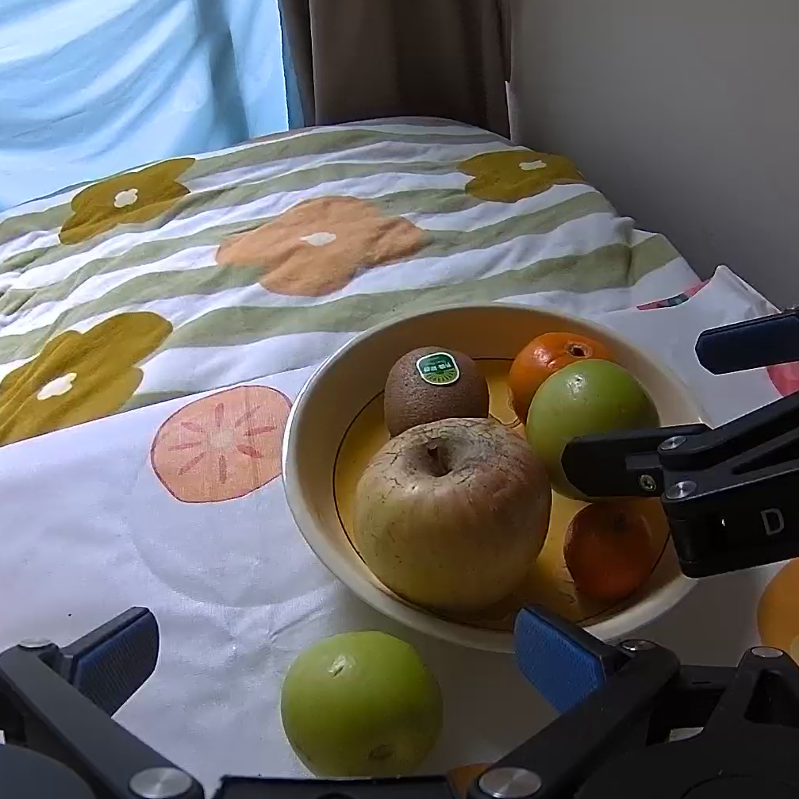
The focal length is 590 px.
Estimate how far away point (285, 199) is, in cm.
88.9
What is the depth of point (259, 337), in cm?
65.3
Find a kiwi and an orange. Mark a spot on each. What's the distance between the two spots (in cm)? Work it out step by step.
Kiwi: pixel (432, 385), depth ≈ 25.5 cm
Orange: pixel (546, 352), depth ≈ 25.6 cm
Difference in the image plane ≈ 5.7 cm
Depth difference = 25.6 - 25.5 = 0.1 cm
Distance = √(difference in the image plane² + depth difference²) = √(5.7² + 0.1²) = 5.7 cm
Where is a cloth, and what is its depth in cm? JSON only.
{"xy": [396, 23], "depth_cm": 106.5}
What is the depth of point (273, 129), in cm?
135.0
